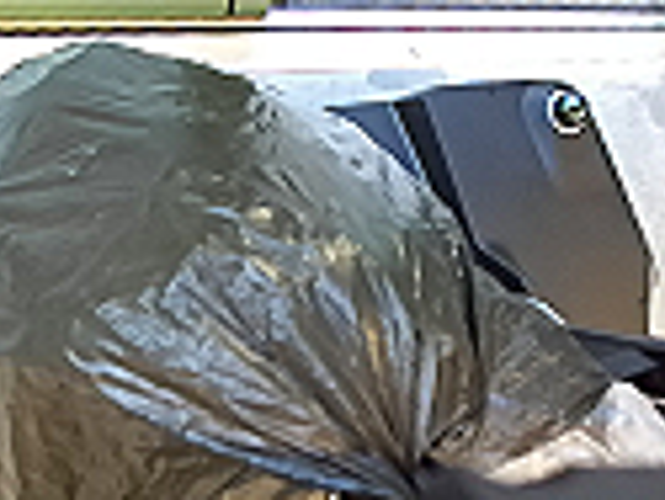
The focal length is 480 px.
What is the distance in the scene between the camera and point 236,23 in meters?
0.80

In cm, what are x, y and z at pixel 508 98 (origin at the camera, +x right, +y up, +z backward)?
(20.8, 18.2, -59.3)

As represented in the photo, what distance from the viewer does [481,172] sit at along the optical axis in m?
0.56

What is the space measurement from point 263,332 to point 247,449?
31 mm

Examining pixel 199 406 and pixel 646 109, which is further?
pixel 646 109

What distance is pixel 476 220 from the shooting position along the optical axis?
1.818 feet

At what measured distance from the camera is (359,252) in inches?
5.93

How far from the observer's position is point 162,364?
13.2cm

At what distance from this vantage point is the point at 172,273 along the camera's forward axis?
0.14 metres

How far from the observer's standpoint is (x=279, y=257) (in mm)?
145

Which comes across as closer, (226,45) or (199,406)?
(199,406)

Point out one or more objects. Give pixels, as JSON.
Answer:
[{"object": "trash bag", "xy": [156, 252]}]

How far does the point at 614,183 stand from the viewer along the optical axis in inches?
24.67

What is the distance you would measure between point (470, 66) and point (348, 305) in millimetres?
892

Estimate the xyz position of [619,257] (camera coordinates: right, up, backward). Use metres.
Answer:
(0.345, -0.010, -0.610)

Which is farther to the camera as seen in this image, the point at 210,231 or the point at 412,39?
the point at 412,39

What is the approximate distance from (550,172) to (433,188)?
150mm

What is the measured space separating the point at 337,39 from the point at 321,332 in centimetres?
81.3
